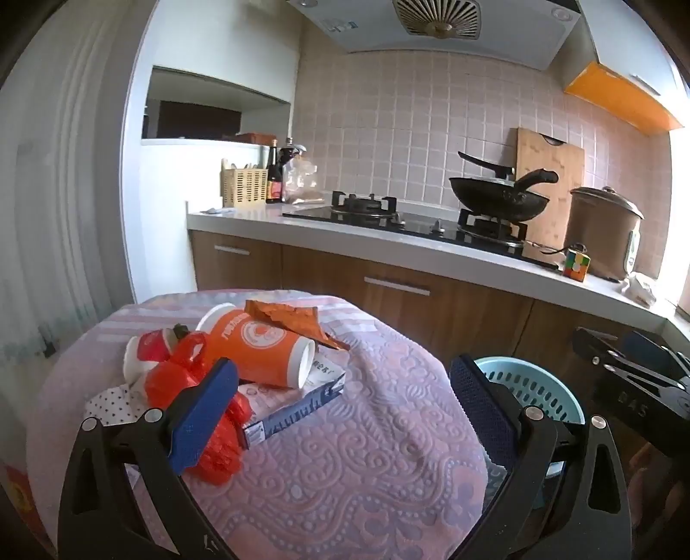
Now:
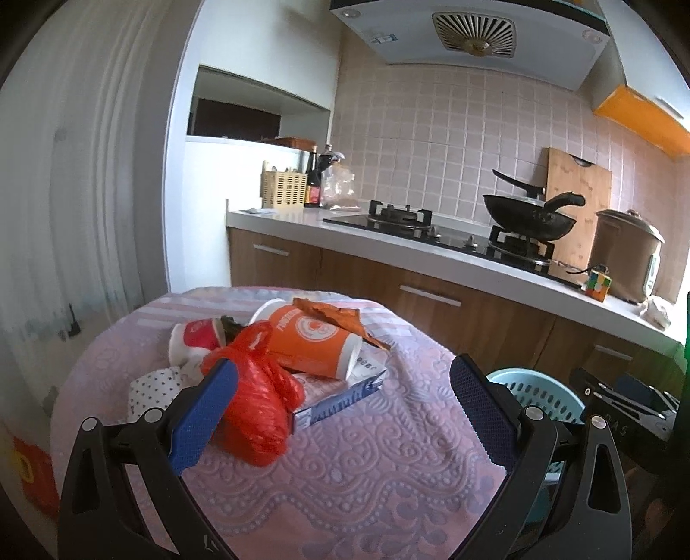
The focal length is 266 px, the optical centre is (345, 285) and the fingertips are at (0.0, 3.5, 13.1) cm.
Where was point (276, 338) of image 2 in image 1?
[216, 349]
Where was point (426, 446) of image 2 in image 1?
[395, 454]
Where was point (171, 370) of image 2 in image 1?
[121, 389]
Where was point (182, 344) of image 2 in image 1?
[135, 358]
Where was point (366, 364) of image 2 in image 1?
[323, 368]
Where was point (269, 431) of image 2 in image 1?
[215, 451]
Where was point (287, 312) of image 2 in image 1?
[233, 318]
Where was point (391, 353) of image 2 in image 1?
[353, 353]
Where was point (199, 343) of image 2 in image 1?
[152, 357]
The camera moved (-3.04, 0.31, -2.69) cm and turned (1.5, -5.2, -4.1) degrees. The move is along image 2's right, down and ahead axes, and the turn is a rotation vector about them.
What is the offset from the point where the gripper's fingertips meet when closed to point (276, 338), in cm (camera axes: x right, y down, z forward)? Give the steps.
Same point in image 1: (216, 349)
Lens distortion: too large to triangulate
Depth ≈ 27.0 cm
Right of the camera ≈ -7.3 cm
Down from the camera ≈ 5.6 cm
Offset = (right, down, depth) - fingertips = (-7.3, 5.6, 27.0) - (0.0, 3.5, 13.1) = (-7.3, 2.1, 13.9) cm
Between the fingers? no
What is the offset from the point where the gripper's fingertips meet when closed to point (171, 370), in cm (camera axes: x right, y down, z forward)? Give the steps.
Same point in image 1: (121, 389)
Lens distortion: too large to triangulate
Depth ≈ 21.5 cm
Right of the camera ≈ -17.3 cm
Down from the camera ≈ 8.5 cm
Offset = (right, down, depth) - fingertips = (-17.3, 8.5, 21.5) - (0.0, 3.5, 13.1) = (-17.3, 5.0, 8.4) cm
Between the fingers? no
